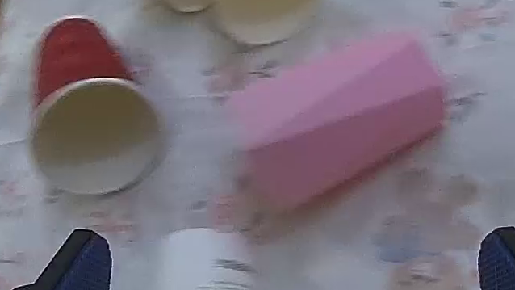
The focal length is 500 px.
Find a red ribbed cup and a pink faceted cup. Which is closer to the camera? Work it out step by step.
Red ribbed cup: at (89, 111), depth ~ 28.1 cm
Pink faceted cup: at (337, 117), depth ~ 21.9 cm
Compare the depths: 21.9 < 28.1
Closer to the camera: pink faceted cup
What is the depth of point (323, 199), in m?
0.259
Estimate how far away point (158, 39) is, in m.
0.371
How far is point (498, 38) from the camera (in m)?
0.259
